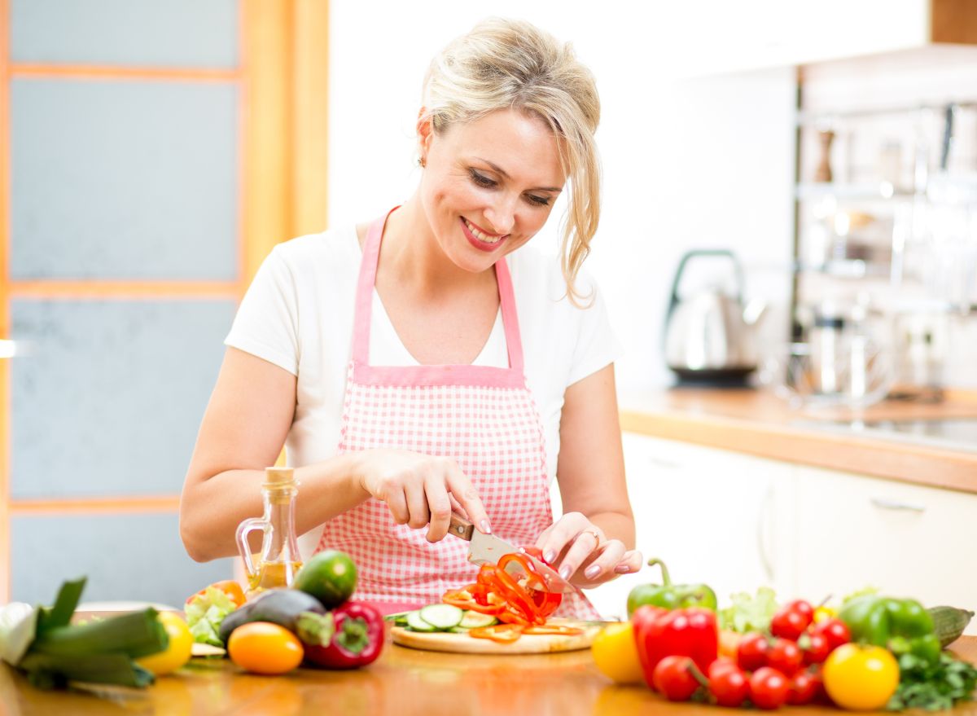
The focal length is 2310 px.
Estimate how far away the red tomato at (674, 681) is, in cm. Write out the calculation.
Edge pixels: (654, 686), (702, 686)
Physical size ≈ 4.4 cm
Apparent size = 702 - 654 = 48 px
Distance = focal length · physical size / apparent size = 2310 · 4.4 / 48 = 211.8 cm
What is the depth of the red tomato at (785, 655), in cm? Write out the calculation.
Edge pixels: (787, 639), (787, 676)
Physical size ≈ 3.4 cm
Apparent size = 676 - 639 = 37 px
Distance = focal length · physical size / apparent size = 2310 · 3.4 / 37 = 212.3 cm
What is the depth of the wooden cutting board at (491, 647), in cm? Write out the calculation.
Edge pixels: (391, 640), (595, 639)
Physical size ≈ 20.5 cm
Apparent size = √((595 - 391)² + (640 - 639)²) = 204 px
Distance = focal length · physical size / apparent size = 2310 · 20.5 / 204 = 232.1 cm
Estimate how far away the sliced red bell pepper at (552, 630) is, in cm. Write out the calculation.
Edge pixels: (522, 629), (583, 630)
Physical size ≈ 6.2 cm
Apparent size = √((583 - 522)² + (630 - 629)²) = 61 px
Distance = focal length · physical size / apparent size = 2310 · 6.2 / 61 = 234.8 cm
